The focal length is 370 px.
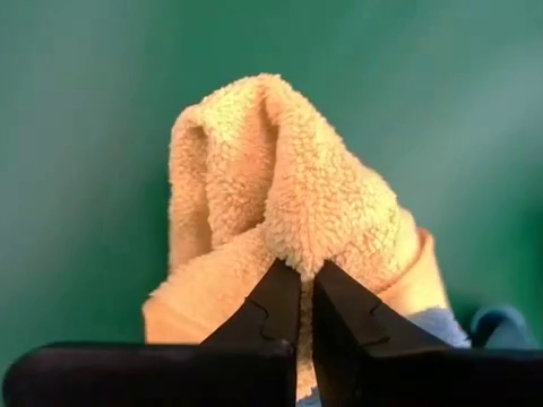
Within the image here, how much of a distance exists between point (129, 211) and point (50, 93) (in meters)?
0.057

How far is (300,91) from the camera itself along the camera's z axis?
0.649 feet

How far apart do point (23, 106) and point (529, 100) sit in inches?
13.38

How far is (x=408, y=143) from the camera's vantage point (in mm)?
230

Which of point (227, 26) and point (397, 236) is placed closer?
point (397, 236)

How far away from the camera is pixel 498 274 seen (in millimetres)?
258

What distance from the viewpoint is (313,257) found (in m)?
0.094

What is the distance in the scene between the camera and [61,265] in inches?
5.50

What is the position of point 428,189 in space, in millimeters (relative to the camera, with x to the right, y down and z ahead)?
(98, -9, 234)

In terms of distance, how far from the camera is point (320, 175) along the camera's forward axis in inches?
4.03

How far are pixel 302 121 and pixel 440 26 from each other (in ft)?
0.672

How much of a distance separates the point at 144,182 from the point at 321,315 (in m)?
0.108

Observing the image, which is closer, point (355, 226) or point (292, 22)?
point (355, 226)

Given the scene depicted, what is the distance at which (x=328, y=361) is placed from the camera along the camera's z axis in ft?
0.247

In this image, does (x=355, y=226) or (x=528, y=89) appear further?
(x=528, y=89)

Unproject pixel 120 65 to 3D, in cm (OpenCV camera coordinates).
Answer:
(-6.6, -6.0, 15.7)

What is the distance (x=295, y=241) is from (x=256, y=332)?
0.038 m

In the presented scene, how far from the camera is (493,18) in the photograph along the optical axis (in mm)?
281

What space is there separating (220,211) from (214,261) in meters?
0.017

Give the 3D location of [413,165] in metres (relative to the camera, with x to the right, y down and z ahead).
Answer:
(0.088, -0.023, 0.230)

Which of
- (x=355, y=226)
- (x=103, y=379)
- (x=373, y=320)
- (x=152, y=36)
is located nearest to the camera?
(x=103, y=379)

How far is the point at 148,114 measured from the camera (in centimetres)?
16.1

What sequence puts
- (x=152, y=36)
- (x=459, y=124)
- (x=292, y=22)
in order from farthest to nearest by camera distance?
1. (x=459, y=124)
2. (x=292, y=22)
3. (x=152, y=36)
